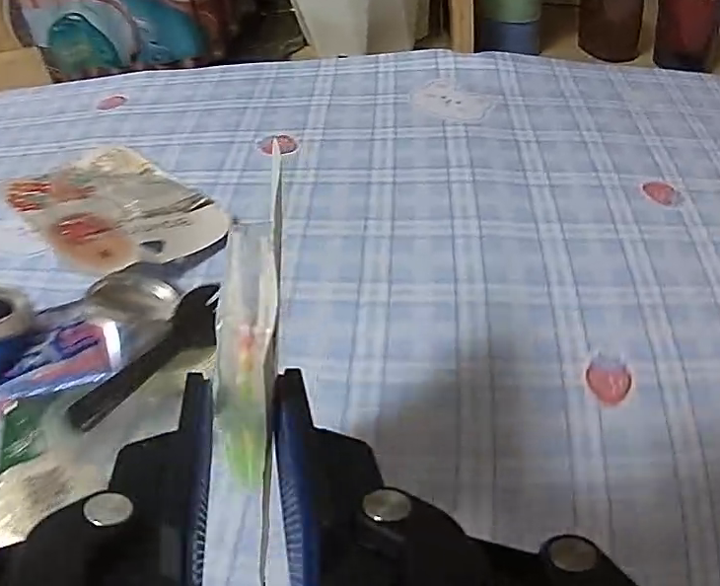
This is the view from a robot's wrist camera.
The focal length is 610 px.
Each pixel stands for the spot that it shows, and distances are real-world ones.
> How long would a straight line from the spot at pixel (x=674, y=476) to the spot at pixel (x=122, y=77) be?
Approximately 545 millimeters
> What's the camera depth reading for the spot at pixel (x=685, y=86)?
Approximately 461 millimeters
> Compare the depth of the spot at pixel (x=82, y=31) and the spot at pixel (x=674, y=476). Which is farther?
The spot at pixel (x=82, y=31)
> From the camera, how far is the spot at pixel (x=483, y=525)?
Approximately 232 millimeters
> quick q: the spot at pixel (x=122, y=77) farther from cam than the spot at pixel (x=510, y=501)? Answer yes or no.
Yes
